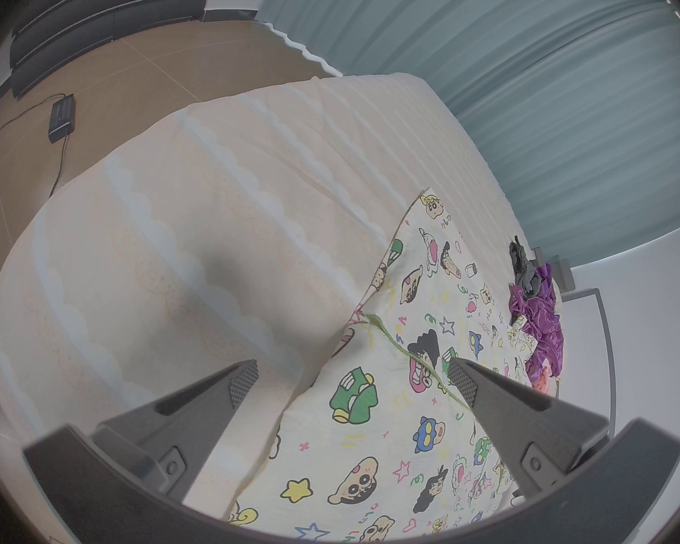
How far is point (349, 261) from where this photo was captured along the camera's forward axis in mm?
187

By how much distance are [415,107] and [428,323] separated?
1.933ft

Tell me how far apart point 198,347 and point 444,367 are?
0.241 meters

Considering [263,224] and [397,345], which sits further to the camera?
[397,345]

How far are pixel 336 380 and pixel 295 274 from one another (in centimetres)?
8.4

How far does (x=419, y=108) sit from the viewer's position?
47.9 cm

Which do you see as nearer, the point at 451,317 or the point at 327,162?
the point at 327,162

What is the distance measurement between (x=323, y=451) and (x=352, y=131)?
35.0 cm

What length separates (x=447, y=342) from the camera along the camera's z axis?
0.224 metres

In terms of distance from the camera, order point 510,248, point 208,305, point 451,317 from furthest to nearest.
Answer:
point 510,248
point 451,317
point 208,305

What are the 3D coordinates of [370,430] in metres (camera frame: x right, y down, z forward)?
(0.023, 0.130, 0.143)

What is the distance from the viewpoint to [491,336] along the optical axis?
0.306m

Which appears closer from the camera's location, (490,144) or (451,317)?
(451,317)

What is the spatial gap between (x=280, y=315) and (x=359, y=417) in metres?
0.100

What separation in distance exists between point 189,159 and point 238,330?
0.447 feet

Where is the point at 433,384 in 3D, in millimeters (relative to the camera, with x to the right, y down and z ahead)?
(99, 122, 193)

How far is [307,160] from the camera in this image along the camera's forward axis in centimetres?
19.2

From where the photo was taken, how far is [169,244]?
11.0 cm

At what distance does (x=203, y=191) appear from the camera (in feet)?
0.426

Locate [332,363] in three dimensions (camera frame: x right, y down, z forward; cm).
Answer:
(-0.6, 6.6, 14.1)

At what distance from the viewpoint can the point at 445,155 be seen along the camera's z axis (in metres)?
0.445

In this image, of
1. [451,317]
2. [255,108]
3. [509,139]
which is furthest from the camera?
[509,139]

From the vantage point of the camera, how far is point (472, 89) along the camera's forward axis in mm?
787
